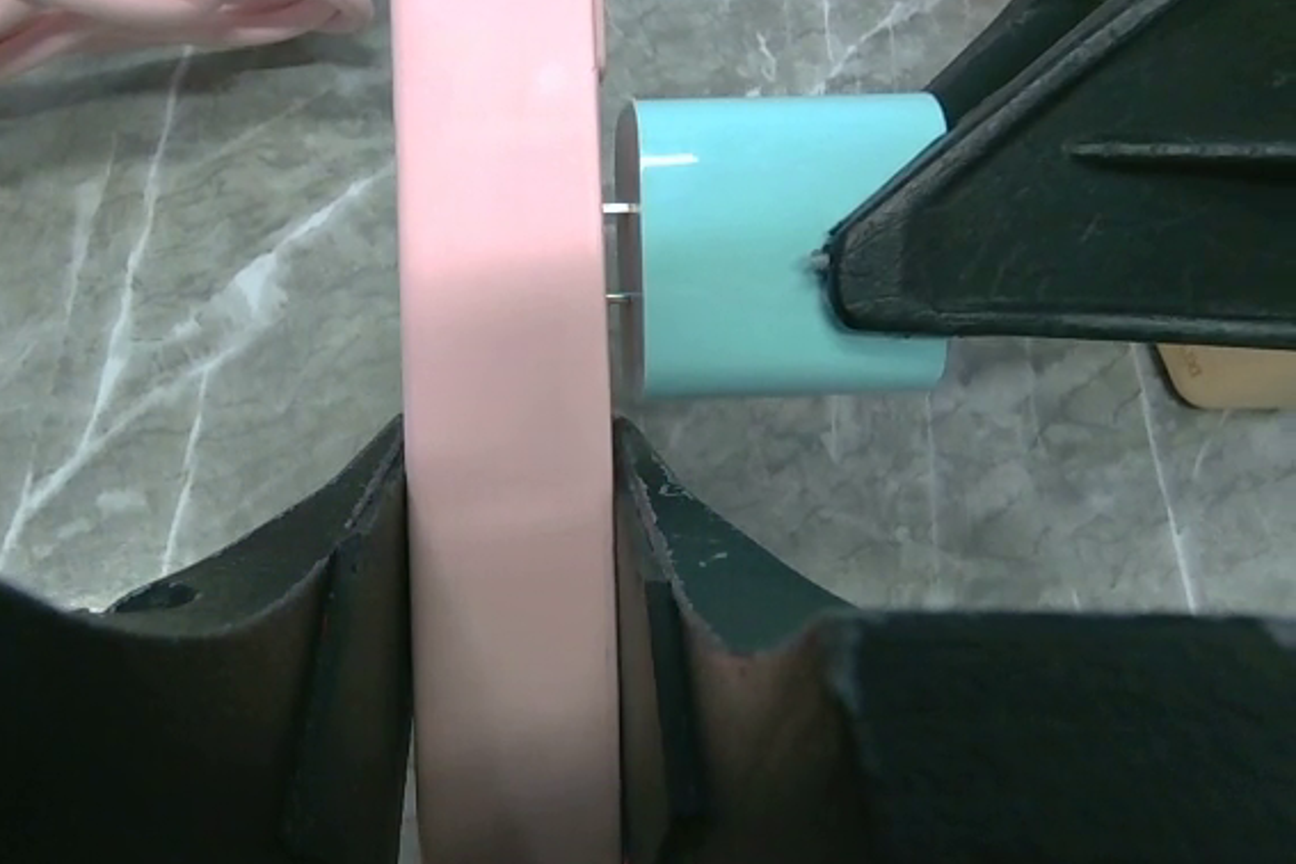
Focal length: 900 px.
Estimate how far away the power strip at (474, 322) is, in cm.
11.5
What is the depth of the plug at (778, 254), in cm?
12.6
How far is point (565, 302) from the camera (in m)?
0.114
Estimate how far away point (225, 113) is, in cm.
22.7
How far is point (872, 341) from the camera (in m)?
0.120
